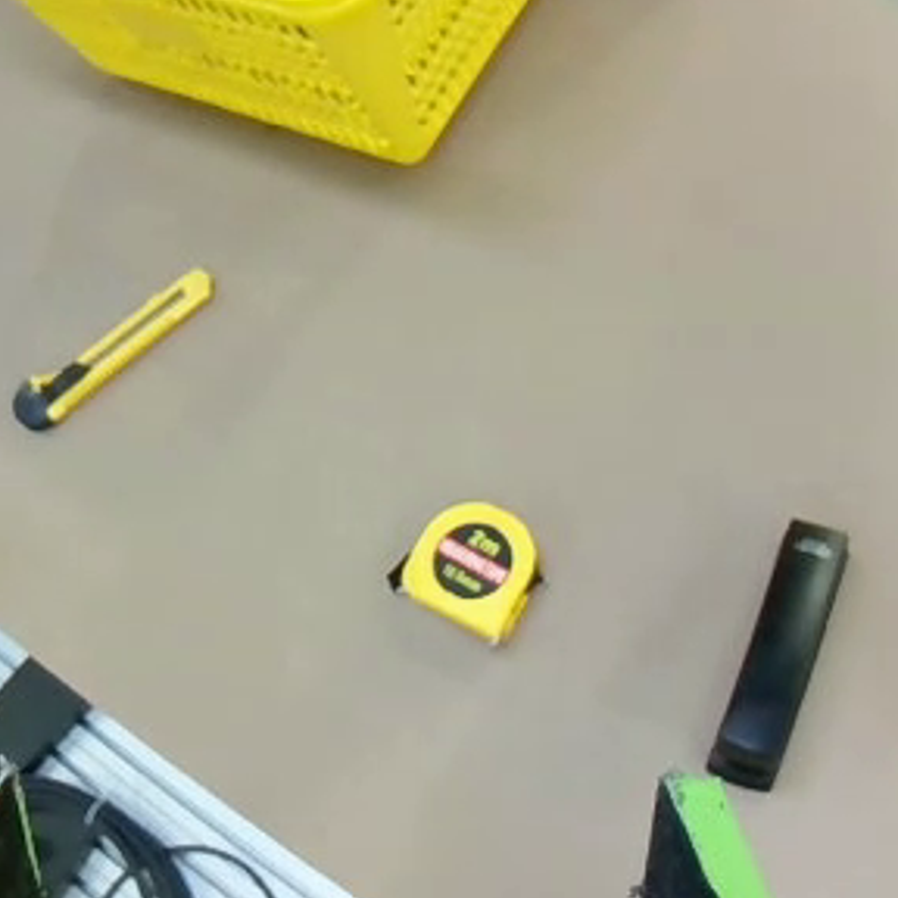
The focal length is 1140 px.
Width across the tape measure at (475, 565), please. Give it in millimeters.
60 millimeters.

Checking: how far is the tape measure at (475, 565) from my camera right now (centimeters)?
53.4 centimeters.

